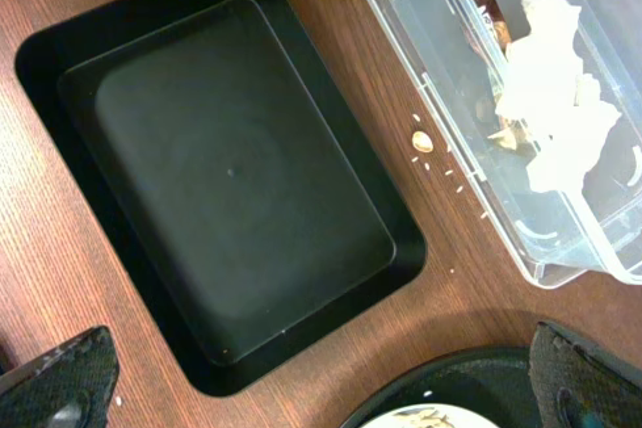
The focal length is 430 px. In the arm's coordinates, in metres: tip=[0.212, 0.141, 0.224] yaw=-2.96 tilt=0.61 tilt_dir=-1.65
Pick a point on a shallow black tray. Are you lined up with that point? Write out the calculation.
Shallow black tray: at (242, 194)
Where the gripper would land if lowered straight down: (269, 280)
Gap right in the picture ≈ -0.023 m
Gap up in the picture ≈ 0.065 m
Picture right, in the arm's axes = (cos(yaw), sin(yaw)) = (cos(-2.96), sin(-2.96)) = (-0.984, -0.181)
Picture up, in the arm's axes = (-sin(yaw), cos(yaw)) = (0.181, -0.984)
Move = gap right × picture right + gap up × picture up = -0.023 × (-0.984, -0.181) + 0.065 × (0.181, -0.984) = (0.034, -0.060) m
New position = tip + move = (0.212, 0.141) + (0.034, -0.060) = (0.246, 0.081) m
Length of the move = √(0.034² + (-0.060)²) = 0.069 m
Lined up (within 0.02 m)? 0.069 ≥ 0.02, so no
